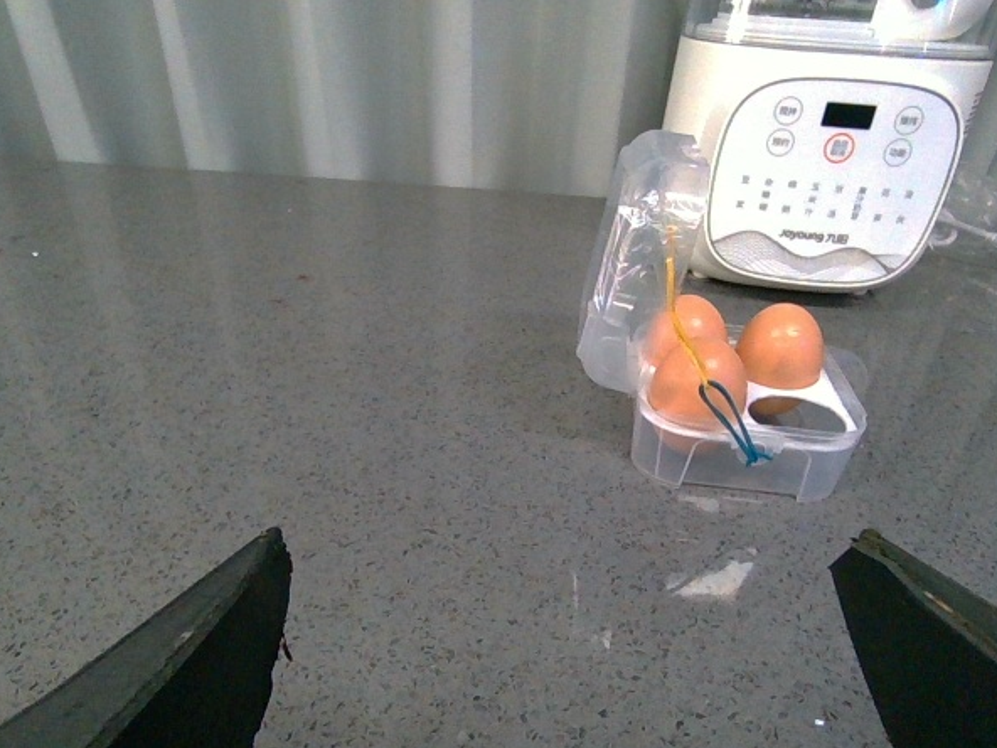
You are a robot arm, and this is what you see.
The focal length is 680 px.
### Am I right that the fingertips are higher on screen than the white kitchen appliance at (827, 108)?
No.

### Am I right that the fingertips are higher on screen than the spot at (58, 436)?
No.

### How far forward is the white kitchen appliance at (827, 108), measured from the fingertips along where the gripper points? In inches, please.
Close to 15.3 in.

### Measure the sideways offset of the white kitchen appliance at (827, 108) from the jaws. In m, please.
0.199 m right, approximately.

